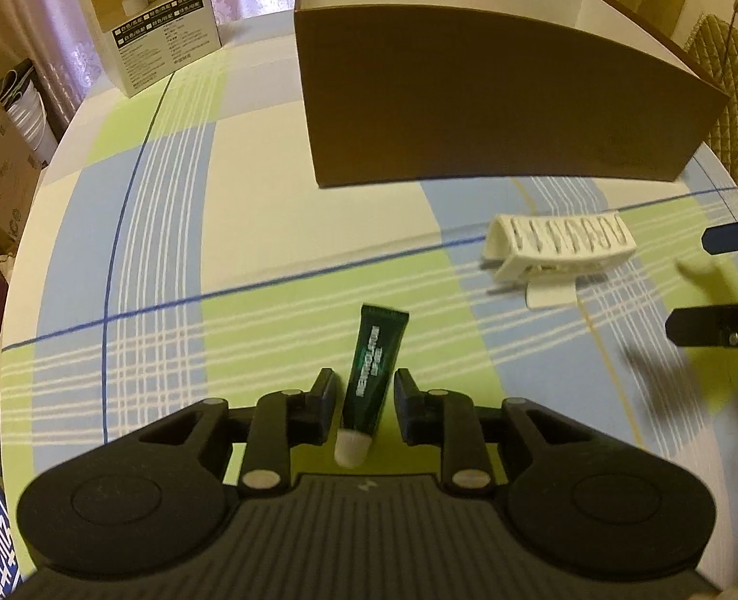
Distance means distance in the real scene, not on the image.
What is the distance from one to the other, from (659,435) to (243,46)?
20.81 inches

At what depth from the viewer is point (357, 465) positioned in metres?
0.150

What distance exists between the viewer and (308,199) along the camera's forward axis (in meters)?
0.219

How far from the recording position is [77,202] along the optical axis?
8.76 inches

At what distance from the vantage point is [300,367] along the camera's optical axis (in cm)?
17.3

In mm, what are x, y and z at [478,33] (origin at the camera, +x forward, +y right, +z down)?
(130, 53, -127)

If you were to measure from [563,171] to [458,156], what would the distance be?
92mm

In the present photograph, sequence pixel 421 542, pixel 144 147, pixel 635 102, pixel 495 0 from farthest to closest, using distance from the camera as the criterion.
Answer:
1. pixel 495 0
2. pixel 144 147
3. pixel 635 102
4. pixel 421 542

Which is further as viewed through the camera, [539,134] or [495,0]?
[495,0]

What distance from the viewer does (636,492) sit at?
0.046 meters

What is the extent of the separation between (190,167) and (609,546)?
29.7cm

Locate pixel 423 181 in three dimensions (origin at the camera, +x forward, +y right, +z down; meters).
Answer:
(0.226, 0.036, -0.078)

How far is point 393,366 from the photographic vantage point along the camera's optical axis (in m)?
0.164

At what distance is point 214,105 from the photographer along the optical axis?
27.1cm

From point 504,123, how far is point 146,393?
0.839ft

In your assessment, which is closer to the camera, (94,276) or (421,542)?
(421,542)

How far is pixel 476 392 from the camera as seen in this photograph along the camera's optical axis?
0.548 feet

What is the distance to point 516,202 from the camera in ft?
0.721

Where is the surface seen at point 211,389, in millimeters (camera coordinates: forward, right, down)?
(166, -80, 46)

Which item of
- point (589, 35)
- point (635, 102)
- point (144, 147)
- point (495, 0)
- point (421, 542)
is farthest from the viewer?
point (495, 0)

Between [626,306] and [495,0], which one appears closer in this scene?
[626,306]

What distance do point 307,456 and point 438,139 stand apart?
0.185 m

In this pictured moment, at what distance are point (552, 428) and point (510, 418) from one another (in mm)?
12
